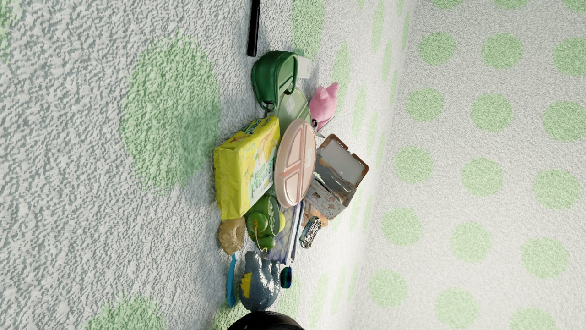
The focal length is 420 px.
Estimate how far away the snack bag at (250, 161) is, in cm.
91.3
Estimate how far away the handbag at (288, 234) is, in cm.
120.5
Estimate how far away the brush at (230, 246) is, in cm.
96.3
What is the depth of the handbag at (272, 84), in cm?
97.1
